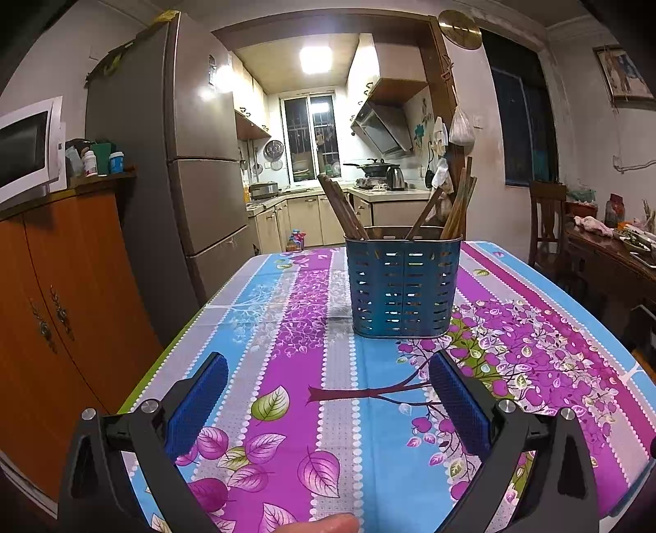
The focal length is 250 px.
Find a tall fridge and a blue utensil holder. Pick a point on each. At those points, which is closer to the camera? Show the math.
Tall fridge: pixel (165, 108), depth: about 59.8 cm
Blue utensil holder: pixel (402, 282), depth: about 30.6 cm
Comparison: 30.6 < 59.8
Answer: blue utensil holder
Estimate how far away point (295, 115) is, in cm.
307.2
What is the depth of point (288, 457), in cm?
19.2
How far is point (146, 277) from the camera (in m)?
0.845
